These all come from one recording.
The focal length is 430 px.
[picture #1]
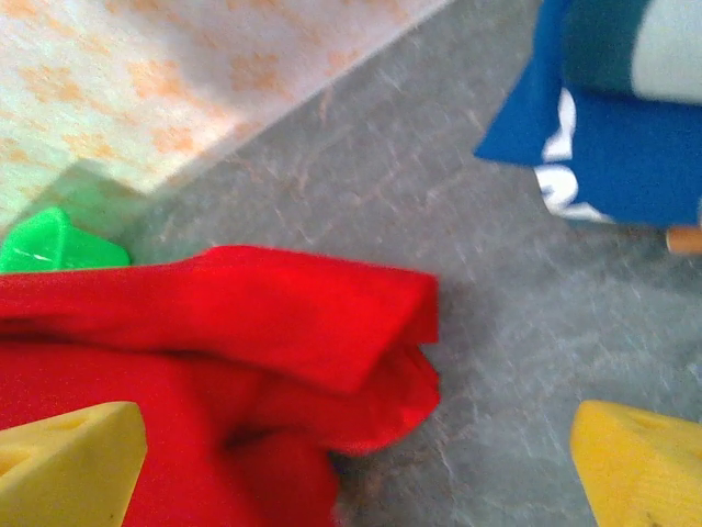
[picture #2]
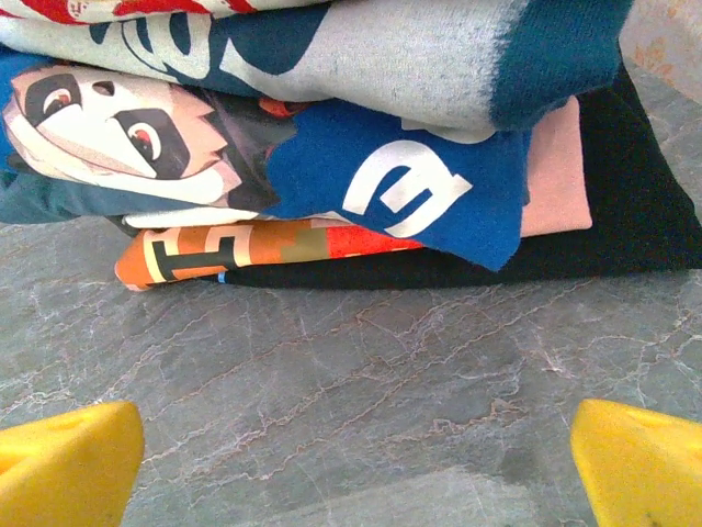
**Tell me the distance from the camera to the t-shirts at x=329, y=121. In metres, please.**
0.119 m

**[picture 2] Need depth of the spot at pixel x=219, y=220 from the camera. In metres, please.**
0.189 m

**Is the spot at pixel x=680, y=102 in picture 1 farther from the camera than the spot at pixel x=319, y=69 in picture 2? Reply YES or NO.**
YES

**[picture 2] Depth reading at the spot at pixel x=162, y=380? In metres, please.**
0.187 m

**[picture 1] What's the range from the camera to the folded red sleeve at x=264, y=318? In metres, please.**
0.223 m

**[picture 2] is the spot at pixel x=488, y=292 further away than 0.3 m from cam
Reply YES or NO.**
NO

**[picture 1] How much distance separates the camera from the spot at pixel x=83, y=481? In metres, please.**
0.075 m

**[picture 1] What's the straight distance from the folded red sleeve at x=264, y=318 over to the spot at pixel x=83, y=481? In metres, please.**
0.148 m

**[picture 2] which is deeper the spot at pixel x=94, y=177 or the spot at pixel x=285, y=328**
The spot at pixel x=285, y=328

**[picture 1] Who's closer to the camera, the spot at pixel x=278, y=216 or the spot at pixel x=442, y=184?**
The spot at pixel x=442, y=184

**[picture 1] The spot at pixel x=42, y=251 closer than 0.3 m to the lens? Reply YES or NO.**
NO

